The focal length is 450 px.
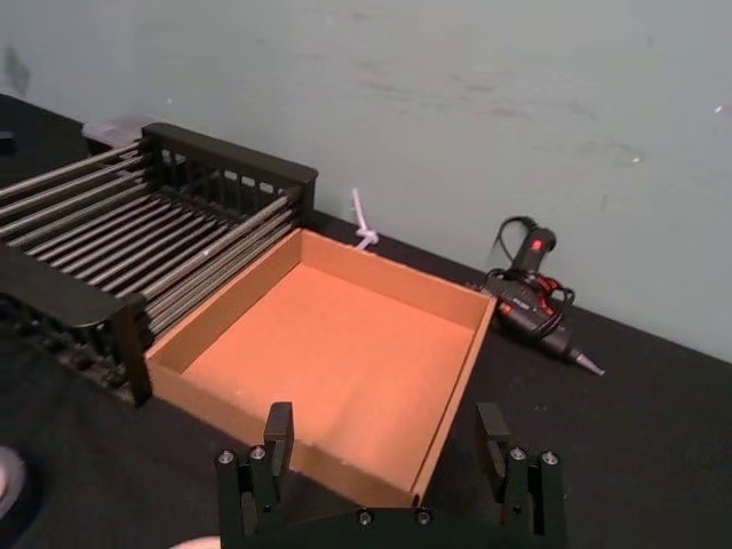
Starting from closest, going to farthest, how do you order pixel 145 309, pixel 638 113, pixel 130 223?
pixel 145 309, pixel 638 113, pixel 130 223

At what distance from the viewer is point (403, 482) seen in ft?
0.950

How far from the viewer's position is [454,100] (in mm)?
428

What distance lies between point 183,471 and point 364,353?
0.522 feet

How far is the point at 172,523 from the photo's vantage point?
0.832 feet

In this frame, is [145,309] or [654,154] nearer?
[145,309]

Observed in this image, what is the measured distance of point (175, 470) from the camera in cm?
27.8

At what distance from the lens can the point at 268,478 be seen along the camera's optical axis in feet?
0.477

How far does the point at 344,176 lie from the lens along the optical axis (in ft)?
1.725

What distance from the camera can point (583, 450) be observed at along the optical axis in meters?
0.323

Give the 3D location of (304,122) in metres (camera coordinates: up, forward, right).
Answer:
(0.181, 0.515, -0.073)

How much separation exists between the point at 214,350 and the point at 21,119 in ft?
2.003

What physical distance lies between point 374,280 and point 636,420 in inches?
9.76

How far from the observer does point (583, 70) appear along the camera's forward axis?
0.370 meters

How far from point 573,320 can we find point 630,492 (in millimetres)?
179

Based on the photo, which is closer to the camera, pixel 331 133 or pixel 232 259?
pixel 232 259

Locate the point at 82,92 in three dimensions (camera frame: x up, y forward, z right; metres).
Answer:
(0.284, 0.671, -0.429)

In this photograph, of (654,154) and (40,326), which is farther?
(654,154)

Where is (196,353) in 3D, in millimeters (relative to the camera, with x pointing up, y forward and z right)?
(-57, 347, -133)

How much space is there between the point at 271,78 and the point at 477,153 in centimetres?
24.9

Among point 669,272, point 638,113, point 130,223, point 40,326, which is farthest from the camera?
point 130,223

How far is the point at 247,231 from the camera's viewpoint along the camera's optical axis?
0.375 meters

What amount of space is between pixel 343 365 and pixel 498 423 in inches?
8.21
